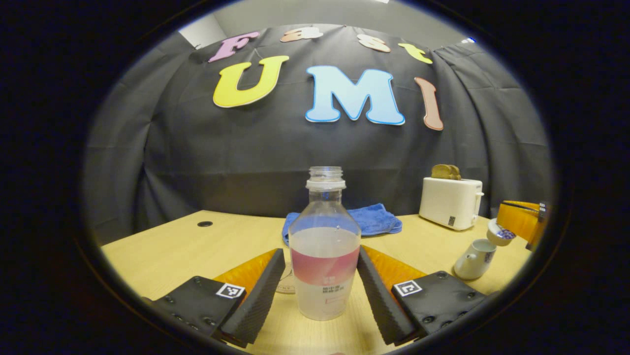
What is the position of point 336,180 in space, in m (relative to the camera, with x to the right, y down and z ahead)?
(0.017, 0.000, 0.126)

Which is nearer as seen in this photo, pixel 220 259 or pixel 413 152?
pixel 220 259

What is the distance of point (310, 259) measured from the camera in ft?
0.347

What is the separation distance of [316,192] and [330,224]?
1.20 inches

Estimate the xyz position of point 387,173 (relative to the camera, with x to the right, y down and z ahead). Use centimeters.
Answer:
(26.2, -2.7, 53.3)

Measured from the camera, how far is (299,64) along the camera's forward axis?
50.7cm

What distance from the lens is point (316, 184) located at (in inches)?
4.88

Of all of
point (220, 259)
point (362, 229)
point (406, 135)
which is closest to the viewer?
point (220, 259)

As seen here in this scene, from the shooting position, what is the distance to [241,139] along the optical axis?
529mm

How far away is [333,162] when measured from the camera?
0.528 m

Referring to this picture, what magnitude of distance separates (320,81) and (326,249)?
631 millimetres

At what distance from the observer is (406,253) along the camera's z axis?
285mm

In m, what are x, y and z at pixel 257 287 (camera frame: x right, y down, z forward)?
(-0.039, 0.081, 0.075)

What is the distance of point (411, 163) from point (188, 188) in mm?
979

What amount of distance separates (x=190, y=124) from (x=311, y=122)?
58.0 cm

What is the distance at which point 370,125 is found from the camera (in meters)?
0.513

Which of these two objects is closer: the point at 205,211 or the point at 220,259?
the point at 220,259

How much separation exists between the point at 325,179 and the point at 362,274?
0.100 meters

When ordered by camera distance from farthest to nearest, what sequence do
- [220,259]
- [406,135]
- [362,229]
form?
[406,135] → [362,229] → [220,259]

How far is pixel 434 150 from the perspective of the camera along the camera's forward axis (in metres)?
0.514

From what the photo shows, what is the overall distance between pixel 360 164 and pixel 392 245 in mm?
321

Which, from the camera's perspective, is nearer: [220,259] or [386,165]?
[220,259]

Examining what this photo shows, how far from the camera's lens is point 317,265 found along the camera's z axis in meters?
0.104
